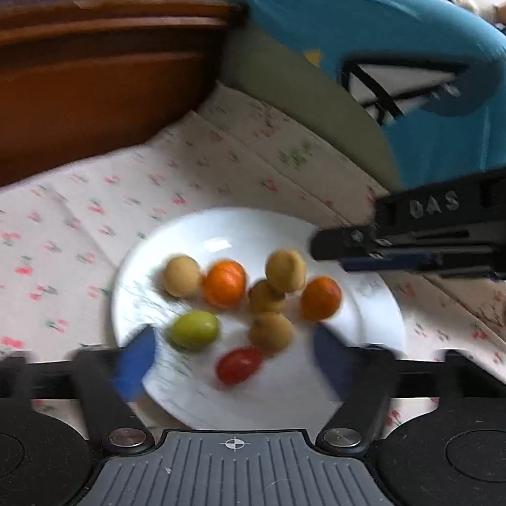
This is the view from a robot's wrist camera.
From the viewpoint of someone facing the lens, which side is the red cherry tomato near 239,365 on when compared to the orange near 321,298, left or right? Right
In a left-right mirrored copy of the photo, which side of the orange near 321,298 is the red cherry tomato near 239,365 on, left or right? Right
